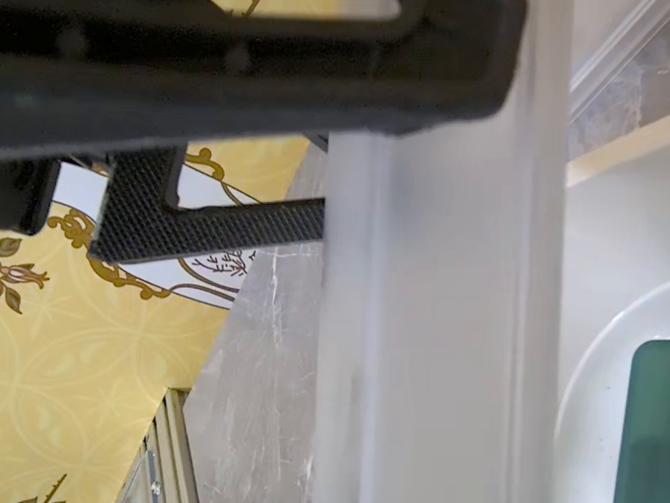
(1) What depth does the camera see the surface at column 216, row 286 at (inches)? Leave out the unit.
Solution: 25.4
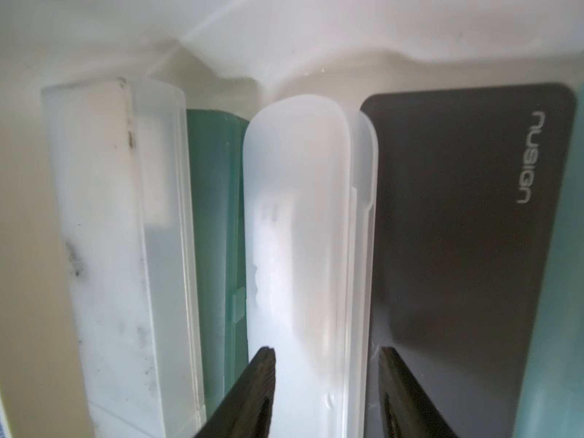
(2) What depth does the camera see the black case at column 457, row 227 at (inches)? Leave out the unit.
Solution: 3.4
